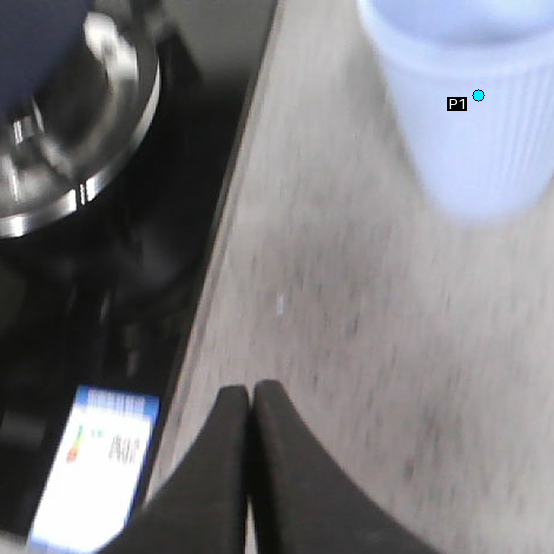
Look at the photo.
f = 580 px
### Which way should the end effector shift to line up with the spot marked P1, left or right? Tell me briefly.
I'd say right.

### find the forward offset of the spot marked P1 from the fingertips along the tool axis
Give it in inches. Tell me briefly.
3.5 inches from the fingertips.

